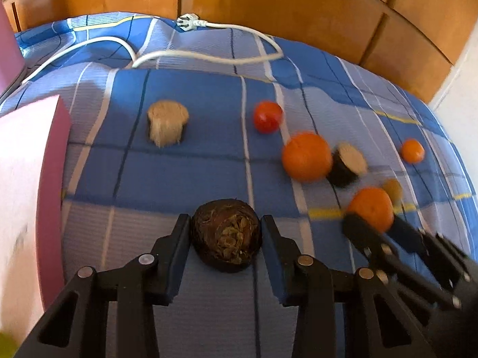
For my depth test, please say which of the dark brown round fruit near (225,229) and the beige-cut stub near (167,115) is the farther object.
The beige-cut stub
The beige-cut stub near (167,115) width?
28 millimetres
